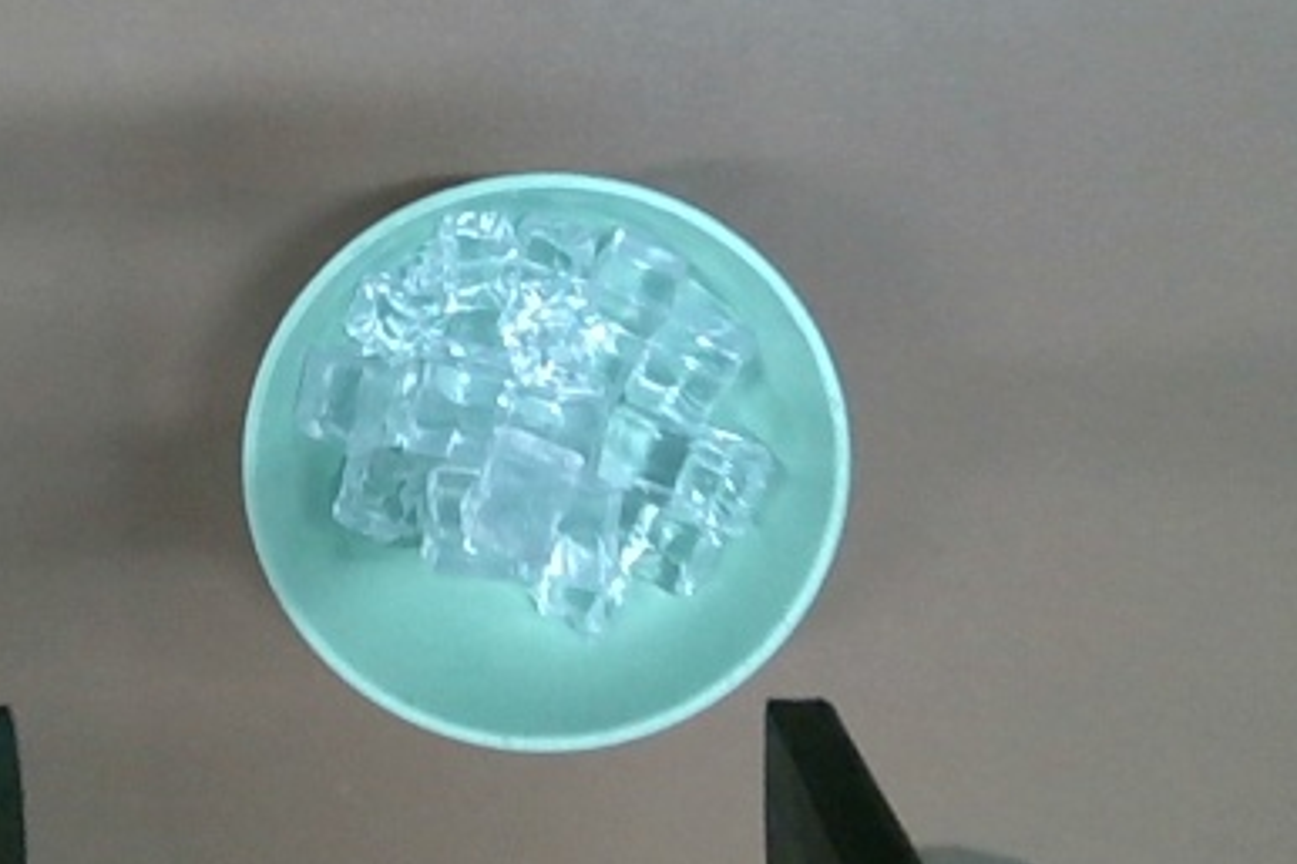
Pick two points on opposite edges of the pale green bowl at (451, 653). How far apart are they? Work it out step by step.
True size ~ 13.3 cm
Opposite edges: (243, 463), (848, 463)
Size in the image = 848 - 243 = 605 px
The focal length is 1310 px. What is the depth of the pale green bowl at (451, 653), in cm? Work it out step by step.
Depth = focal length * true size / size in the image = 1310 * 13.3 / 605 = 28.8 cm
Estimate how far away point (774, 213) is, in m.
0.329
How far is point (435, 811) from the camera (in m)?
0.362
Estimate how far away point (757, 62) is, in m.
0.322
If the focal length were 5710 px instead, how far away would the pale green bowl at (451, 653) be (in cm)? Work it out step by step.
Depth = focal length * true size / size in the image = 5710 * 13.3 / 605 = 125.5 cm
